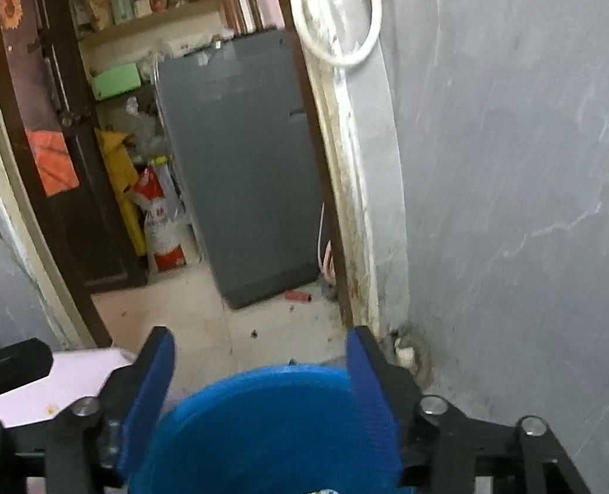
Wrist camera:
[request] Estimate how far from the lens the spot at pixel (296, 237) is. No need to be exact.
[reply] About 47 inches
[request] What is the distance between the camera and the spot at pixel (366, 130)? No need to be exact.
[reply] About 28 inches
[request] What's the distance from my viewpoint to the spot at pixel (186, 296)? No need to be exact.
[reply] About 54 inches
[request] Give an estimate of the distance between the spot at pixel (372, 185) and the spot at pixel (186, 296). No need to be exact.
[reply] About 36 inches
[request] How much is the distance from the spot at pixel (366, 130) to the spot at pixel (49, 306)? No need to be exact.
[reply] About 31 inches
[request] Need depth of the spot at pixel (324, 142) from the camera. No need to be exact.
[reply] About 30 inches
